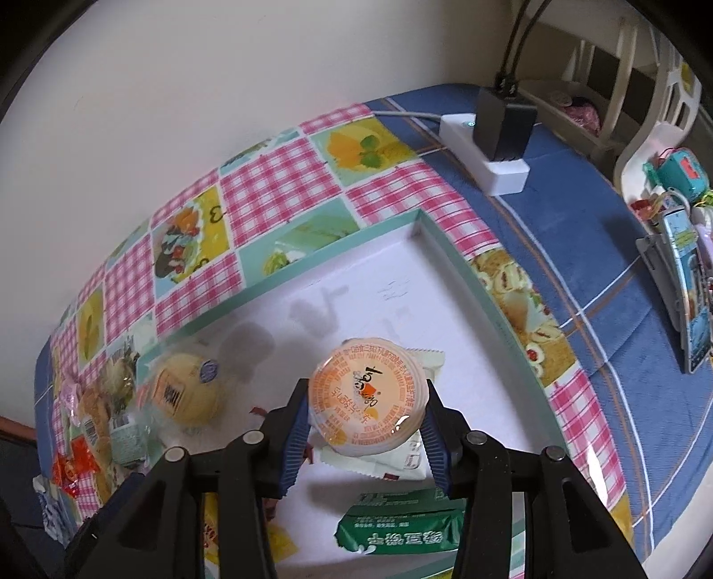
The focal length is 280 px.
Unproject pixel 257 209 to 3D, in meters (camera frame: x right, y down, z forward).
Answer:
(-0.111, -0.111, 0.264)

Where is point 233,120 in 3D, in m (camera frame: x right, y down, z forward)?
(-0.165, -0.248, 0.261)

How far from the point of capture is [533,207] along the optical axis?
20.9cm

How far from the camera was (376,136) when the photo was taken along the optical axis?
0.280 meters

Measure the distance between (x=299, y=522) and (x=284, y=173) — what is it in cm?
33.5

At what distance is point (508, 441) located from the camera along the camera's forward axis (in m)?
0.148

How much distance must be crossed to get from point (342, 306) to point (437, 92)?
37.4cm

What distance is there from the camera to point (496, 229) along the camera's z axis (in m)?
0.208

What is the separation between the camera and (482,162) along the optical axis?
0.206 m

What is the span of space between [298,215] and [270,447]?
0.224 m

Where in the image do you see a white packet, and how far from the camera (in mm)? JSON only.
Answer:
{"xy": [401, 459], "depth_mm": 142}

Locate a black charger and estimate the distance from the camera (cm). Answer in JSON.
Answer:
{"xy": [499, 147], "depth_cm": 18.3}

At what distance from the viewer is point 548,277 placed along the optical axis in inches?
7.24

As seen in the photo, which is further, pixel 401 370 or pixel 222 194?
pixel 222 194

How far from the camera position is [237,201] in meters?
0.272

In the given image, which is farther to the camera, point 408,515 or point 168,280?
point 168,280

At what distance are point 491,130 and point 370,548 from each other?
0.310 metres

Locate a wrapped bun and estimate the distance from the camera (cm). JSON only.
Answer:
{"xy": [190, 394], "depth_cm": 15.9}

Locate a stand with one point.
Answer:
(663, 283)

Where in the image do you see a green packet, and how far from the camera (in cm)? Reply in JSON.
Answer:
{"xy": [401, 526], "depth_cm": 10.7}

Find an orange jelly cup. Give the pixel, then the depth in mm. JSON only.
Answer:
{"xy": [368, 397], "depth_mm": 108}

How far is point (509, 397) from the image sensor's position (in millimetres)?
158

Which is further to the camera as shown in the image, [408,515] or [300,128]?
[300,128]
